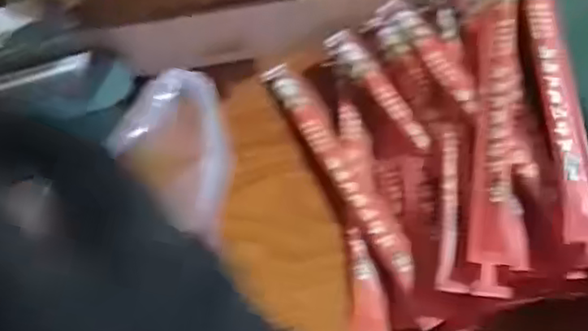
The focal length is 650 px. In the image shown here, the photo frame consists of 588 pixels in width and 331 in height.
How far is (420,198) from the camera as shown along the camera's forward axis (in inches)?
22.44

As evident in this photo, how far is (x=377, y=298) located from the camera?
54.4cm

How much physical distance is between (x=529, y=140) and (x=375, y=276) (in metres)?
0.169

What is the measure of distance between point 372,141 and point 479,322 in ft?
0.640

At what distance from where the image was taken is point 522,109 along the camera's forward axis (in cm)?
54.5

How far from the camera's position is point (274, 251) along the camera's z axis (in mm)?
554

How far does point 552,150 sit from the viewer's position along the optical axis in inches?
20.01

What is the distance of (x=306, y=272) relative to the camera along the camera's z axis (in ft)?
1.801

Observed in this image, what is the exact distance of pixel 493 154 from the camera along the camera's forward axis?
52.6cm

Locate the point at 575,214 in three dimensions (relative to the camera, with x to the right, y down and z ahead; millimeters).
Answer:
(208, 36, 482)

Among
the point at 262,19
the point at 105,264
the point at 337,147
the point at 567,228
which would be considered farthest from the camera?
the point at 262,19

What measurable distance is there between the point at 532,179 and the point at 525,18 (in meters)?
0.158

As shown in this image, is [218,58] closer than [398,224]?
No

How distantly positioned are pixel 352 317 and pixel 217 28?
1.094 feet

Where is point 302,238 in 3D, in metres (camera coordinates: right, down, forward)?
(0.007, 0.064, 0.568)

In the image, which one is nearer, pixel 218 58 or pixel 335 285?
pixel 335 285

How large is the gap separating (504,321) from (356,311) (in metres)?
0.143

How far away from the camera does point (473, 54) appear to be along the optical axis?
1.934 ft

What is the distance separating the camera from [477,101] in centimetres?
55.7

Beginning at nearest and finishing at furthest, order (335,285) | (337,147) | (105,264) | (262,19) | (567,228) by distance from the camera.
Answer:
(105,264) → (567,228) → (335,285) → (337,147) → (262,19)

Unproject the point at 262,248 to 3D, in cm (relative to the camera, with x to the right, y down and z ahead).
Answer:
(-2.7, 7.0, 55.3)

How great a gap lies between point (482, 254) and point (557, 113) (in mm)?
130

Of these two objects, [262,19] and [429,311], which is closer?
[429,311]
